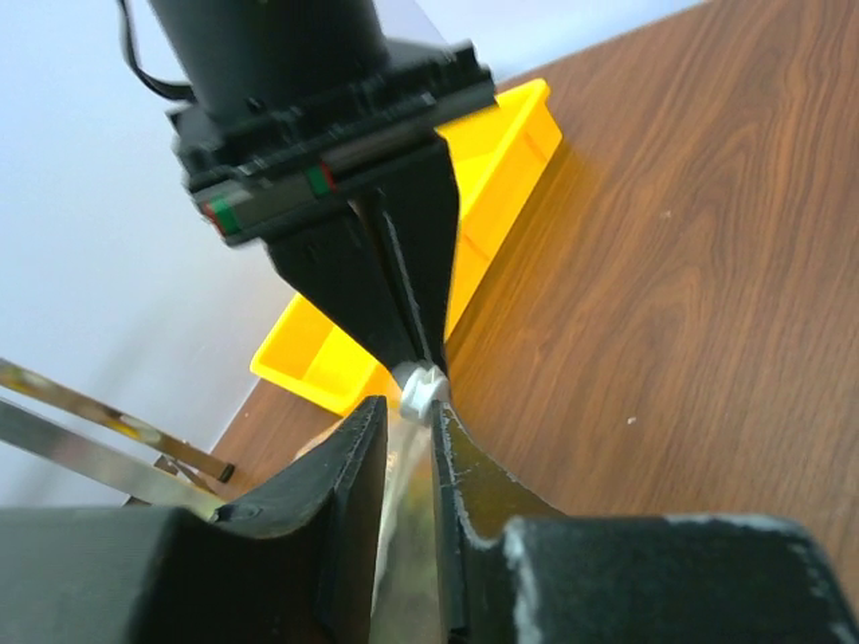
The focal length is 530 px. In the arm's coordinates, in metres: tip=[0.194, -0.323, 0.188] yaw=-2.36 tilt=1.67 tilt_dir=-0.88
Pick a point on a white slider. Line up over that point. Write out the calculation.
White slider: pixel (419, 392)
Where the gripper would land: (677, 600)
Offset right in the picture ≈ 0.001 m
Offset up in the picture ≈ 0.009 m
Picture right, in the arm's axes = (cos(yaw), sin(yaw)) = (cos(-2.36), sin(-2.36)) = (-0.710, -0.704)
Picture up, in the arm's axes = (-sin(yaw), cos(yaw)) = (0.704, -0.710)
Move = offset right × picture right + offset up × picture up = 0.001 × (-0.710, -0.704) + 0.009 × (0.704, -0.710) = (0.006, -0.007) m
New position = tip + move = (0.194, -0.323) + (0.006, -0.007) = (0.200, -0.330) m
Length of the move = √(0.006² + (-0.007)²) = 0.009 m
Lined up already (within 0.02 m)? 0.009 < 0.02, so yes
